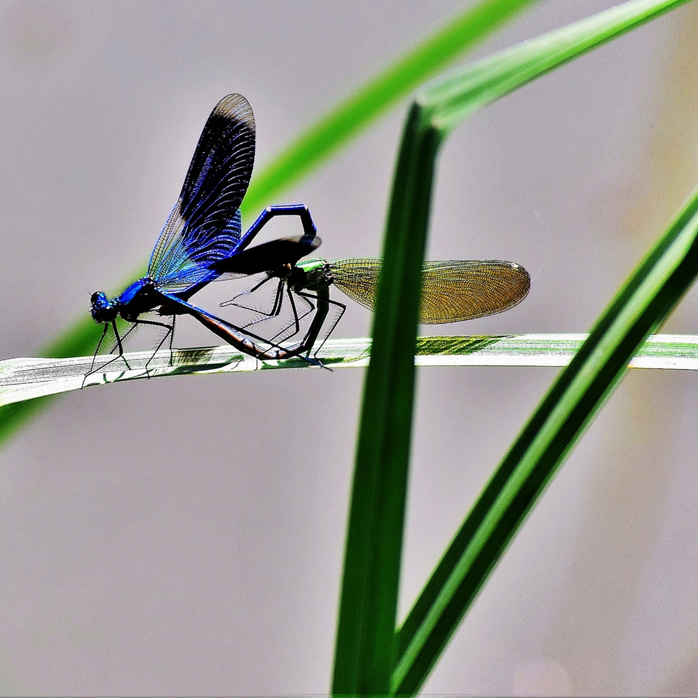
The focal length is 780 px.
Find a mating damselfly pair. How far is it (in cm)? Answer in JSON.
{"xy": [283, 261], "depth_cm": 11.3}
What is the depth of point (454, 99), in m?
0.052
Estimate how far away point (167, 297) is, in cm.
12.1
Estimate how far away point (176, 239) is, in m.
0.120
